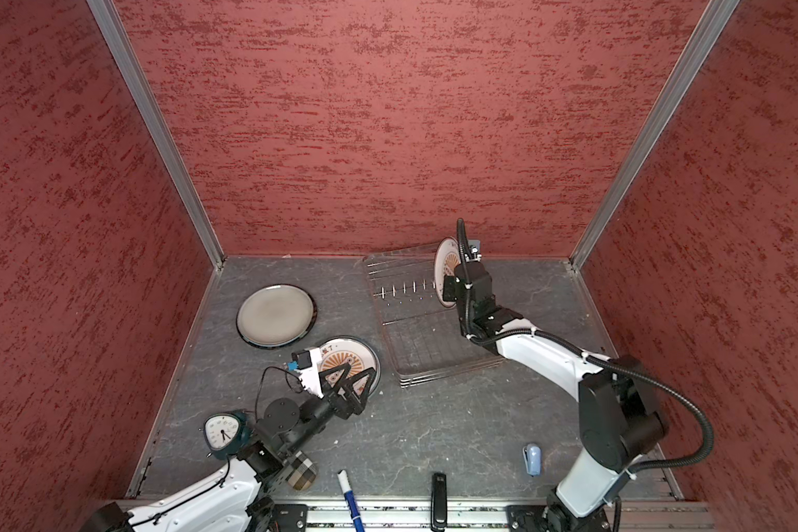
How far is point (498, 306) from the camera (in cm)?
72.7
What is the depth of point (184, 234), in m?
1.081
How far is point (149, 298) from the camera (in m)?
0.905
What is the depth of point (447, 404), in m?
0.925
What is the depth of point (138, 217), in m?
0.878
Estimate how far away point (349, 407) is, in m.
0.696
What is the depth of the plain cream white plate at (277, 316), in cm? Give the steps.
Endpoints: (237, 316), (317, 316)
Real size ≈ 22.1 cm
Size in pixels = 317 - 237 = 80 px
Focal length ≈ 380 px
Distance from the camera = focal length × real size / size in pixels = 380 × 22.1 / 80 = 105.0 cm
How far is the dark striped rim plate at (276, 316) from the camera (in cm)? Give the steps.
Endpoints: (236, 316), (317, 316)
Real size ≈ 22.3 cm
Size in pixels = 317 - 236 = 81 px
Distance from the camera = focal length × real size / size in pixels = 380 × 22.3 / 81 = 104.6 cm
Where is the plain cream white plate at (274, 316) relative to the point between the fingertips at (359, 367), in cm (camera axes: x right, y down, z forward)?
-25.8, -8.8, 28.9
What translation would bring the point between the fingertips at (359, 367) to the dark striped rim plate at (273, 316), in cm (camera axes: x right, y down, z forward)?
-26.0, -8.7, 28.8
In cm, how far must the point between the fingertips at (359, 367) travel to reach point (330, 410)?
10.8
